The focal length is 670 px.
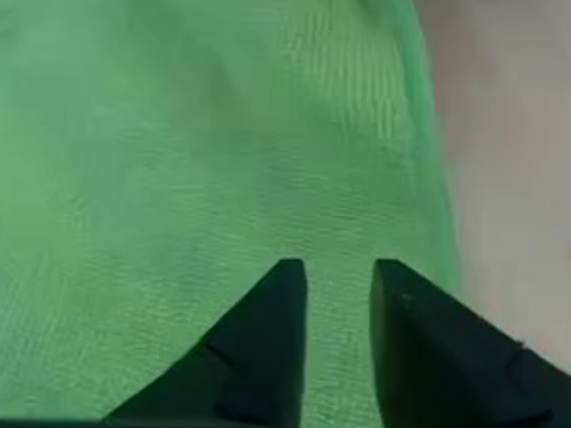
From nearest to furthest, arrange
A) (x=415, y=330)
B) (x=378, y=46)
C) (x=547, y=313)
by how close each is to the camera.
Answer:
(x=415, y=330)
(x=547, y=313)
(x=378, y=46)

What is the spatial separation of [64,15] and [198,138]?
2.53 inches

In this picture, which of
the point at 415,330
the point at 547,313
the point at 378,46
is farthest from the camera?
the point at 378,46

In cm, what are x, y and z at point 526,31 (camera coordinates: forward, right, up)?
(19.7, 7.2, 5.5)

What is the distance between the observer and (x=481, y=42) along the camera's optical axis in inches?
7.72

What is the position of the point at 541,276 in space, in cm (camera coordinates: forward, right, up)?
(16.9, 6.4, -1.6)

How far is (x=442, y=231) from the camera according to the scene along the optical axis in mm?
174

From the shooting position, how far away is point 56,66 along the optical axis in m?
0.20

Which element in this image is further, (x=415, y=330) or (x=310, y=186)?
(x=310, y=186)

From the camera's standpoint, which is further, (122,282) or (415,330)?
(122,282)

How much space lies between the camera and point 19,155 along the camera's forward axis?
7.48 inches

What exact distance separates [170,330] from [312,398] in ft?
0.13

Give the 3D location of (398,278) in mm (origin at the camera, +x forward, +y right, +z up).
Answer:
(94, 16, -9)

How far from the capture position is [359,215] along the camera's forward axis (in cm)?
17.7

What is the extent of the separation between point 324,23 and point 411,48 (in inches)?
1.04

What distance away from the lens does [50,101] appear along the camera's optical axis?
19.6 cm

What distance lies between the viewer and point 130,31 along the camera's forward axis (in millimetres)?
203

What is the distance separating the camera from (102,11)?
207 mm

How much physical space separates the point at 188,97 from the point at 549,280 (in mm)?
110

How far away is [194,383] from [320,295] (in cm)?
10.6

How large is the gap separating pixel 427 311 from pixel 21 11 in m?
0.18

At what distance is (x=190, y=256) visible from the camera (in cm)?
17.6

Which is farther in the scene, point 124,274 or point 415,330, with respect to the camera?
point 124,274
